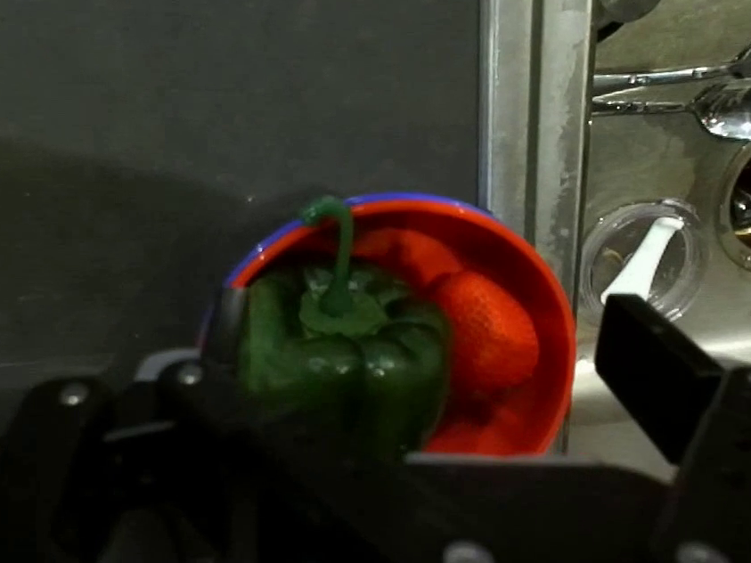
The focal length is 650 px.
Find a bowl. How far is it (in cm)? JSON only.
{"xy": [515, 431], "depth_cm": 24.6}
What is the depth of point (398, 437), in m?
0.194
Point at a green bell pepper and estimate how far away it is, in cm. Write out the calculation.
Position in the image: (345, 345)
Edges: (263, 275), (442, 403)
Size in the image = √((442 − 263)² + (403 − 275)²) = 220 px
Real size ≈ 7.0 cm
Depth = focal length × real size ÷ size in the image = 650 × 7.0 ÷ 220 = 20.7 cm
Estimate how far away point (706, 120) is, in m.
0.414
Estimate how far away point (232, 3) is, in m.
0.236
